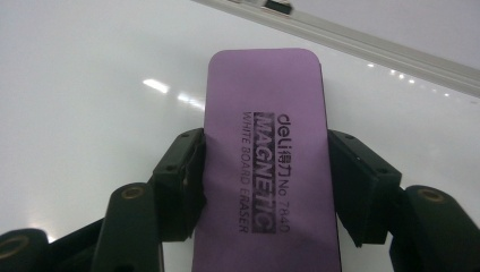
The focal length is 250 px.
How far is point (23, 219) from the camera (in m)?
0.117
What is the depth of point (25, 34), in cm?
15.4
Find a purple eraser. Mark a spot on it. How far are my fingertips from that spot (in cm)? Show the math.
Where the fingertips would meet: pixel (259, 150), depth ≈ 11.2 cm
Purple eraser: pixel (265, 231), depth ≈ 7.8 cm
Ahead = object depth - fingertip depth = 7.8 - 11.2 = -3.4 cm
Right of the fingertips ≈ -0.1 cm
Down from the fingertips ≈ 2.4 cm
Distance = √(ahead² + right² + down²) = √((-3.4)² + (-0.1)² + 2.4²) = 4.2 cm
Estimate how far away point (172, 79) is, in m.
0.141
